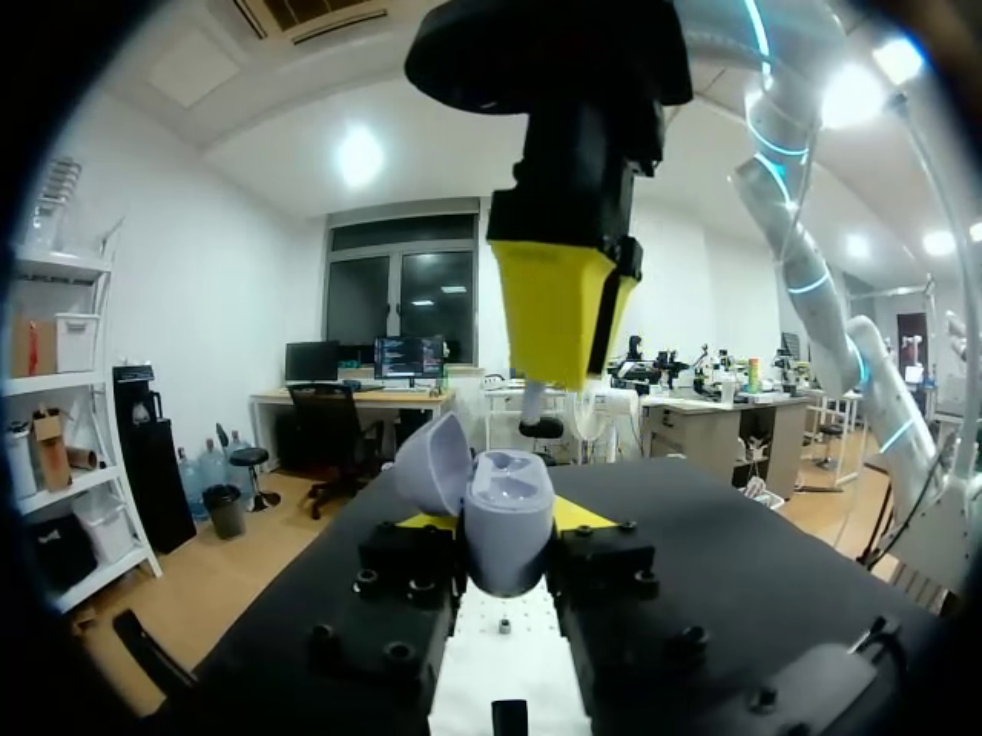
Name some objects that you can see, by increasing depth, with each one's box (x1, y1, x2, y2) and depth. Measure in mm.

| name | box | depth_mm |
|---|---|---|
| wooden desk | [641, 396, 810, 500] | 1350 |
| black stool | [229, 448, 281, 512] | 1569 |
| black office chair | [288, 383, 382, 520] | 1673 |
| wooden desk | [249, 388, 454, 469] | 2236 |
| computer monitor | [285, 340, 338, 382] | 2419 |
| computer monitor | [374, 337, 443, 385] | 2435 |
| computer monitor | [338, 343, 374, 366] | 2957 |

